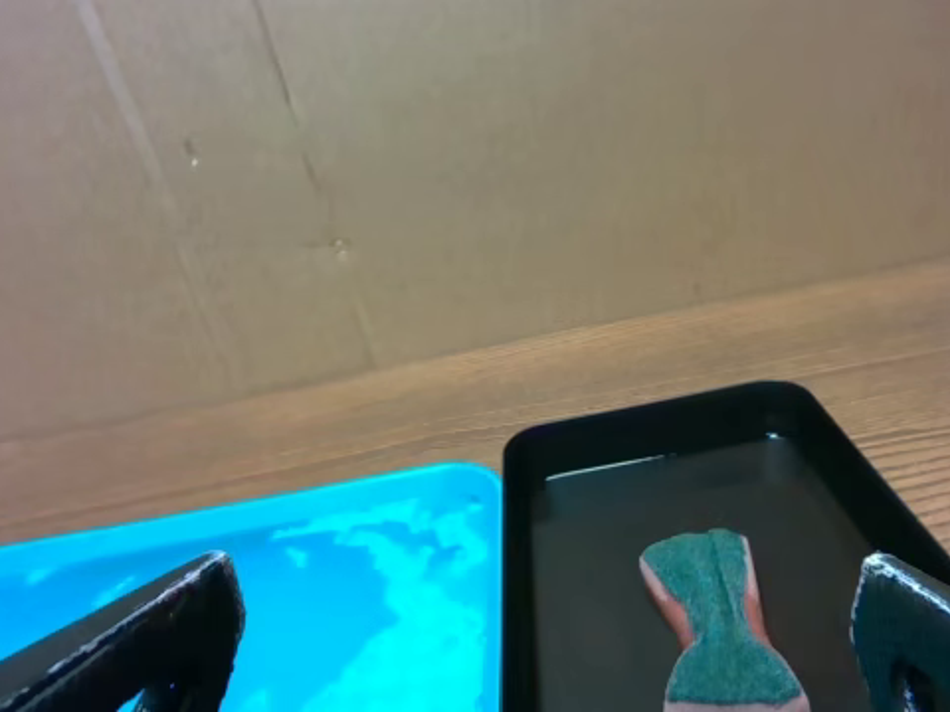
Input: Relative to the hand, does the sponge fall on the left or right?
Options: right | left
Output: right
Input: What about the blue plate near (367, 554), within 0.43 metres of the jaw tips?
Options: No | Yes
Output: Yes
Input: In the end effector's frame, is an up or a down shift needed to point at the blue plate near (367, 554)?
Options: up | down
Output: down
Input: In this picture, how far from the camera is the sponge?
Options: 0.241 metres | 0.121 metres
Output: 0.241 metres
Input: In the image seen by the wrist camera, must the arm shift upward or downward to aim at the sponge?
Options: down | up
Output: down
